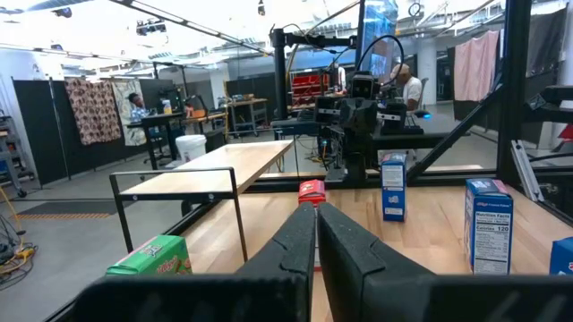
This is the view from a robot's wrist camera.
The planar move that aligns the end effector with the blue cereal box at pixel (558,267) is 22.7 centimeters to the right and 11.8 centimeters down.
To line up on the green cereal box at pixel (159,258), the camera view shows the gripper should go down.
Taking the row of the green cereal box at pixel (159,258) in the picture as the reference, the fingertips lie above it.
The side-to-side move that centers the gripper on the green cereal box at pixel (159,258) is 14.4 centimeters to the left.
